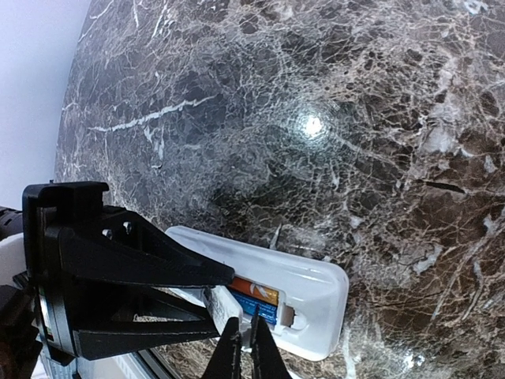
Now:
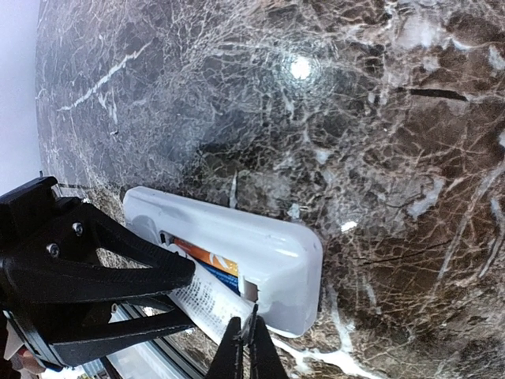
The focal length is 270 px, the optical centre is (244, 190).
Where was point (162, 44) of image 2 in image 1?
[226, 102]
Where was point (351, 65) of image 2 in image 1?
[387, 158]
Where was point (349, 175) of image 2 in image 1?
[374, 239]
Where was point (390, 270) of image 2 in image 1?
[395, 312]
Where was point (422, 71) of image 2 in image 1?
[437, 169]
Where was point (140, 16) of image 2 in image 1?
[206, 70]
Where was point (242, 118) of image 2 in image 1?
[294, 182]
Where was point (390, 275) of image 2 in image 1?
[395, 316]
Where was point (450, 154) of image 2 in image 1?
[448, 229]
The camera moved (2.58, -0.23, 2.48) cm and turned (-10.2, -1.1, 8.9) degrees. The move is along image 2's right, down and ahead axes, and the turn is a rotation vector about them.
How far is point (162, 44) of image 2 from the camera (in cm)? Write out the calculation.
Same point in image 1: (226, 102)
Lens distortion: too large to triangulate
Depth ≈ 12.9 cm
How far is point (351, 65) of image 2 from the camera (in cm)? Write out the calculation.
Same point in image 1: (387, 158)
Lens distortion: too large to triangulate
Depth ≈ 7.4 cm
